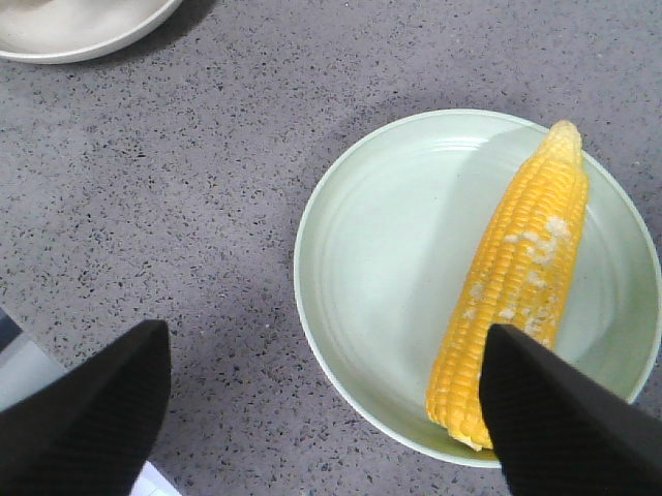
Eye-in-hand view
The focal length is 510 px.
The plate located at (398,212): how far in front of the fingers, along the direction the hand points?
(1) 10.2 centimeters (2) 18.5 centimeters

(2) 18.5 centimeters

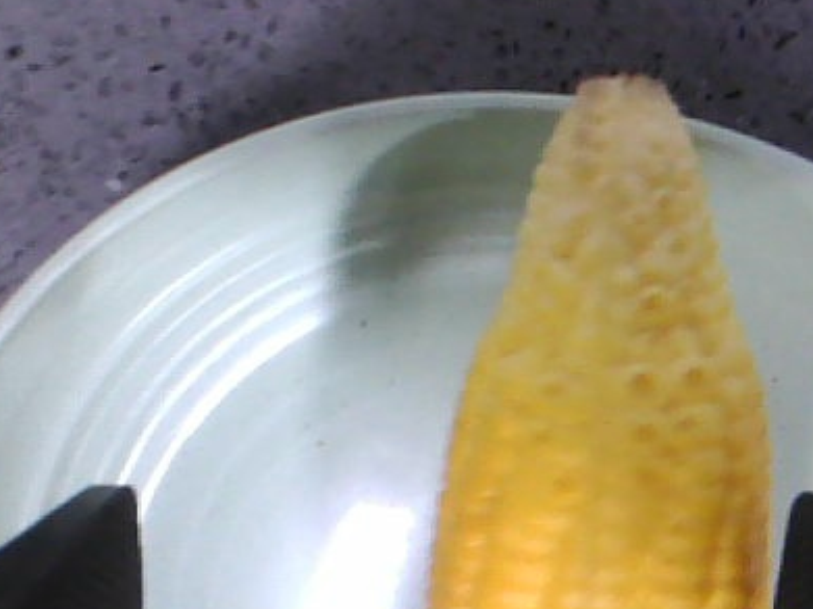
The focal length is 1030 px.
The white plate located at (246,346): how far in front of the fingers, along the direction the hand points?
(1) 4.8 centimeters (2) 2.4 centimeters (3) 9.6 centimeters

(1) 4.8 centimeters

